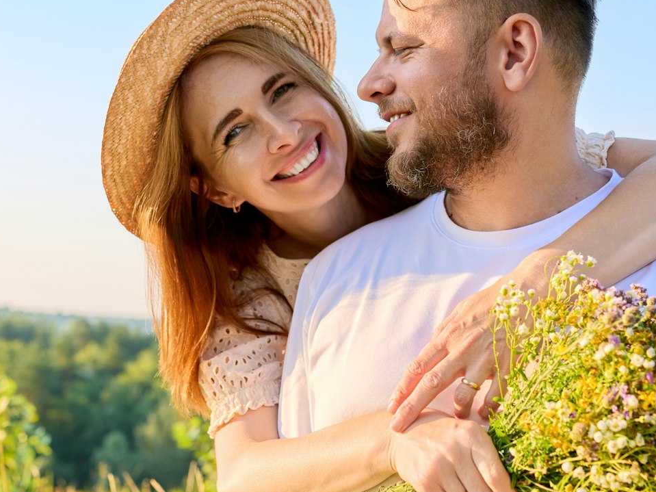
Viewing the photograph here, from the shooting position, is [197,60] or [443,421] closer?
[443,421]

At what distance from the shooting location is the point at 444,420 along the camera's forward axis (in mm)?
2117

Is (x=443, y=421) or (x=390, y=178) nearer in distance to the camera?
(x=443, y=421)

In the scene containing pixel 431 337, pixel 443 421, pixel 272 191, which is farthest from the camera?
pixel 272 191

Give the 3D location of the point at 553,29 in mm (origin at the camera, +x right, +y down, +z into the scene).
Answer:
(668, -643, 2808)

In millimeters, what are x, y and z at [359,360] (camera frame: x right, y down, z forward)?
(88, 313, 2668)

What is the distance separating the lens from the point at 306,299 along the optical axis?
303 centimetres

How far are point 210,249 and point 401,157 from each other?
1.02 metres

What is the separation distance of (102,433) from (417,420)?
35.5m

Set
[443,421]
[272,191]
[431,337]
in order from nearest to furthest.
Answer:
1. [443,421]
2. [431,337]
3. [272,191]

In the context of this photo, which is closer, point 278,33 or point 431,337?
point 431,337

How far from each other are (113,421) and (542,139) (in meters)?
35.2

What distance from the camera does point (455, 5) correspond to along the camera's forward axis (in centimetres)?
272

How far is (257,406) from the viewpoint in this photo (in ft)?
9.82

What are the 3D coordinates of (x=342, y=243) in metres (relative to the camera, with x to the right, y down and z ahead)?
(0.05, -0.01, 3.07)

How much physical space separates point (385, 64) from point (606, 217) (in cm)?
80

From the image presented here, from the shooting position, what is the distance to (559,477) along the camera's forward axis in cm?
195

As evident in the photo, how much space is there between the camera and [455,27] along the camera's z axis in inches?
107

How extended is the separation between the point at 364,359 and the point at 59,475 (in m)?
34.2

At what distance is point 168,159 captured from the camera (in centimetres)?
336

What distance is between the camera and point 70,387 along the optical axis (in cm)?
3801

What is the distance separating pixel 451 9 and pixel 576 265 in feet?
2.99

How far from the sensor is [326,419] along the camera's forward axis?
2.70 metres
